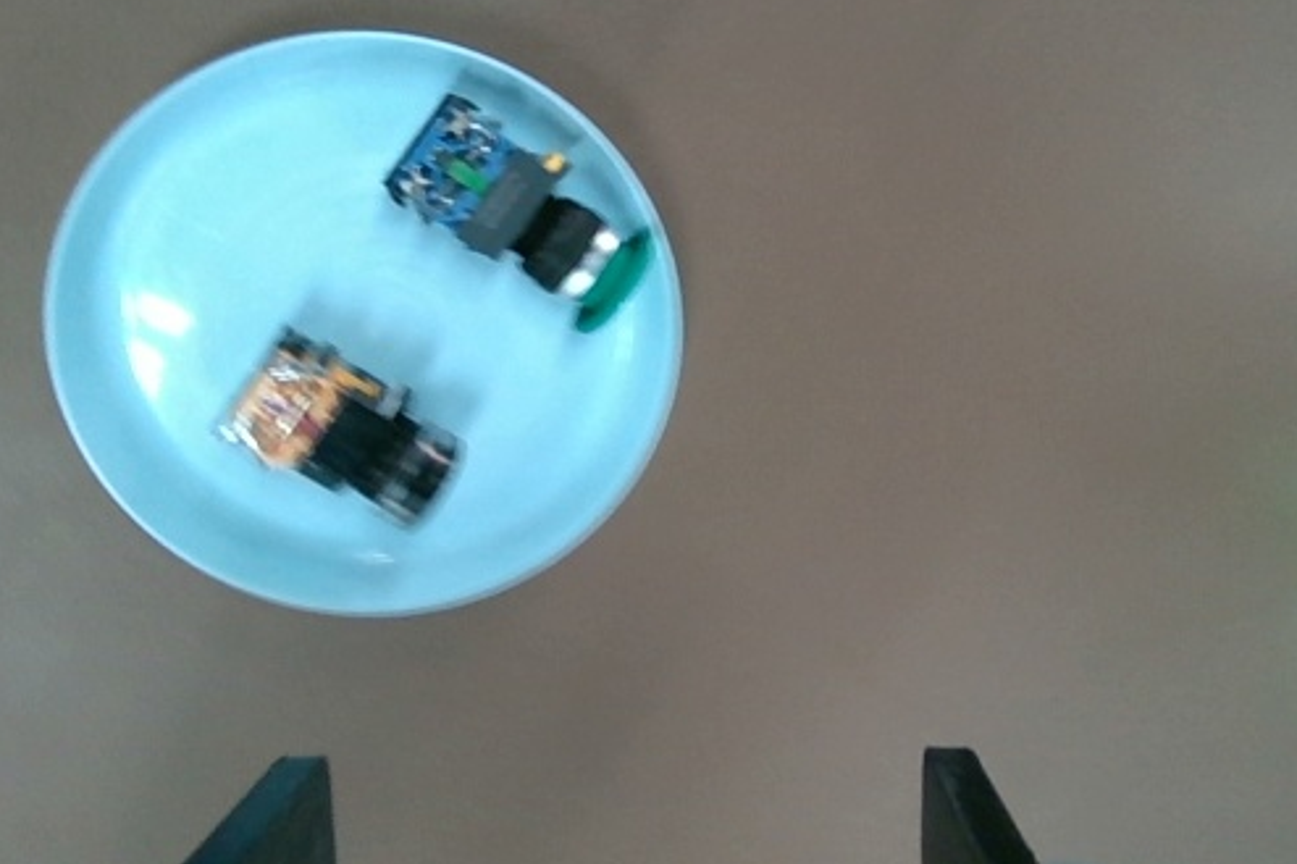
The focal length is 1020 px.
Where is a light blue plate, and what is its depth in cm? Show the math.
Position in the image: (234, 219)
Edges: (45, 323), (681, 323)
Size in the image = 681 - 45 = 636 px
True size ≈ 18.5 cm
Depth = focal length · true size / size in the image = 1020 · 18.5 / 636 = 29.7 cm
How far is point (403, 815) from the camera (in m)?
0.387
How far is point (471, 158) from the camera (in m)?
0.292
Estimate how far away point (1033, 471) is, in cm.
42.1
